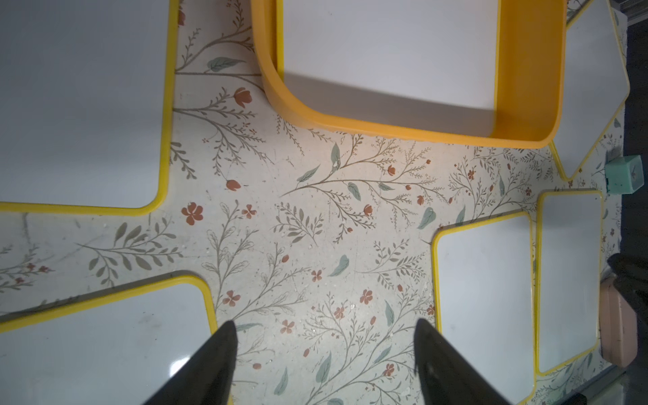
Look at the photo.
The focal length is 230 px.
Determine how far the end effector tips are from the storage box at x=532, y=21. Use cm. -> 41.0 centimetres.
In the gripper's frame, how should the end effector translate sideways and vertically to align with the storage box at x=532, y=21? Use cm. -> Right by 25.8 centimetres; up by 14.8 centimetres.
